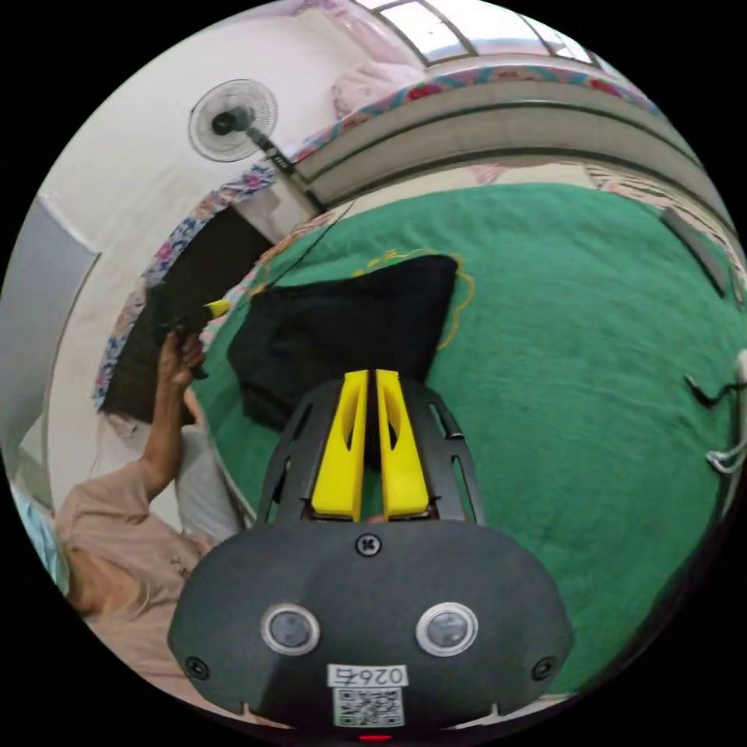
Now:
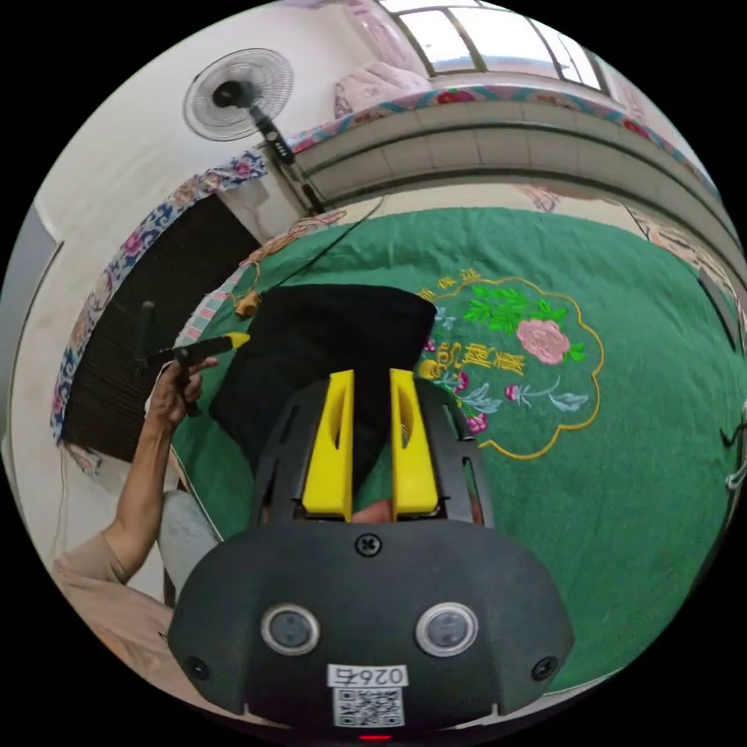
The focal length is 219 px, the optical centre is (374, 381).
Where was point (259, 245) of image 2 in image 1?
[272, 246]
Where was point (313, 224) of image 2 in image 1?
[310, 226]
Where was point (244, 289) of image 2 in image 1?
[257, 283]
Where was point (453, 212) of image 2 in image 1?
[396, 203]
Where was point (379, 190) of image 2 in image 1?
[373, 187]
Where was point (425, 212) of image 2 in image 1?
[377, 207]
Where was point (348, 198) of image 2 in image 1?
[349, 197]
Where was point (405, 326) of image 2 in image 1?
[322, 297]
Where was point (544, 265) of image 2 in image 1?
[447, 232]
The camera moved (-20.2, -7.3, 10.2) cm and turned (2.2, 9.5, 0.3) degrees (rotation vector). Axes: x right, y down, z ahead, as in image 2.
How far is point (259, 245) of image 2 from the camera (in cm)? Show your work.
Same point in image 1: (272, 246)
Lens distortion: too large to triangulate
Depth by eye ≈ 102.4 cm
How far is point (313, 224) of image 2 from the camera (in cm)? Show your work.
Same point in image 1: (310, 226)
Lens distortion: too large to triangulate
Depth by eye ≈ 72.2 cm
